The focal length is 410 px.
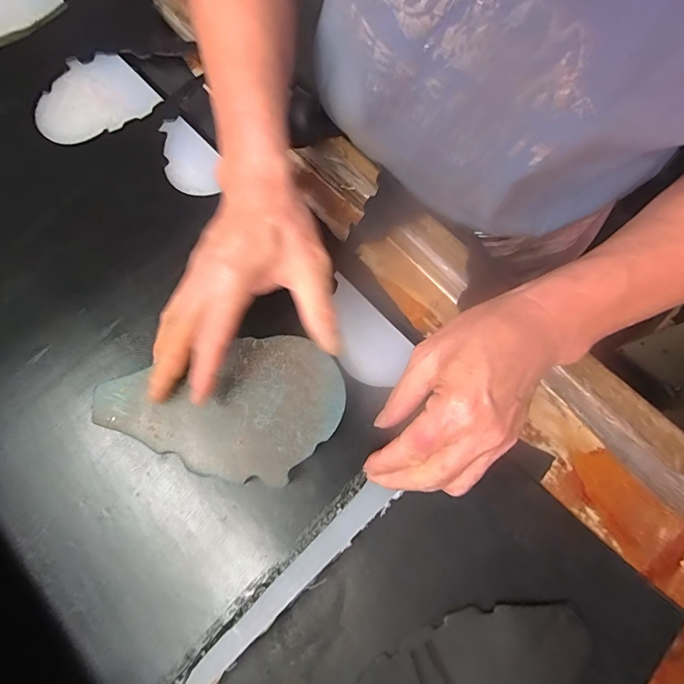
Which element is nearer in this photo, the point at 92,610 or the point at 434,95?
the point at 434,95

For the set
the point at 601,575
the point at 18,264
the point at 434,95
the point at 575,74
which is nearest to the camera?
the point at 575,74

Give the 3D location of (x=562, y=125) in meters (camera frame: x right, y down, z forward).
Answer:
(0.116, -0.115, 0.221)

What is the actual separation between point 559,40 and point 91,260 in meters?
0.363

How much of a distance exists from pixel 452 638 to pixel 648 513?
176mm

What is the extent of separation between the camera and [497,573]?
30.4cm

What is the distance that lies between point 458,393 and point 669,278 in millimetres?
150

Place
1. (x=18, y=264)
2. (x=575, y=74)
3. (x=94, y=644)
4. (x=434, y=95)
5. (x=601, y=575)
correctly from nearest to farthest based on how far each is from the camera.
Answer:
(x=575, y=74)
(x=434, y=95)
(x=94, y=644)
(x=601, y=575)
(x=18, y=264)

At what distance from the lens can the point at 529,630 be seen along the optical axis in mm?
291

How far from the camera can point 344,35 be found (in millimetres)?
261

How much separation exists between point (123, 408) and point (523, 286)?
0.943 feet

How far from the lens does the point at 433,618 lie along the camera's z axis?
298 millimetres

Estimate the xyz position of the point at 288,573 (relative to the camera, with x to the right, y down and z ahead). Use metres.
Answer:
(-0.038, 0.161, 0.286)

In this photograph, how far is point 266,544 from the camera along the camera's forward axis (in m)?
0.290

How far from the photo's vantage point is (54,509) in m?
0.299

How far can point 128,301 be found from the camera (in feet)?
1.112

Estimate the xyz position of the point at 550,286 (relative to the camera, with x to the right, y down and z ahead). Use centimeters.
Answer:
(12.7, -3.4, 25.7)

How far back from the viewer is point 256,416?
0.955 feet

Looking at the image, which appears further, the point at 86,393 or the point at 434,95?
the point at 86,393

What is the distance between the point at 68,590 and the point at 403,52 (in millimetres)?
413

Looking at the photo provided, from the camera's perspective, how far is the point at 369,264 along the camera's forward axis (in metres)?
0.377

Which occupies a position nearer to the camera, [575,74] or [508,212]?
[575,74]

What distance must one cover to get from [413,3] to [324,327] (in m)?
0.178
